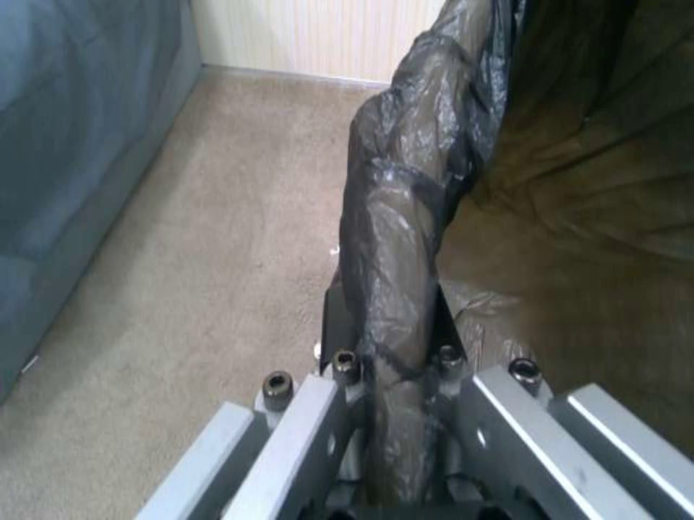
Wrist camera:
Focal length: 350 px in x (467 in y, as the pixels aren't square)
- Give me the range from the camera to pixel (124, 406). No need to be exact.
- The depth is 48 cm.
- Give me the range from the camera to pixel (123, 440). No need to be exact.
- The depth is 46 cm.
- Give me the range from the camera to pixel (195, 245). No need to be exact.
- The depth is 62 cm.
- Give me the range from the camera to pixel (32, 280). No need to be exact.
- The depth is 40 cm.
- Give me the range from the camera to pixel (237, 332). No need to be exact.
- The depth is 55 cm.
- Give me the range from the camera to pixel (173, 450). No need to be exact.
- The depth is 46 cm.
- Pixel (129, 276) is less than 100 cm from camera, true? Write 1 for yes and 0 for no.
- 1
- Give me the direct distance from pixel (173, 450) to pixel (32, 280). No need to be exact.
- Approximately 22 cm.
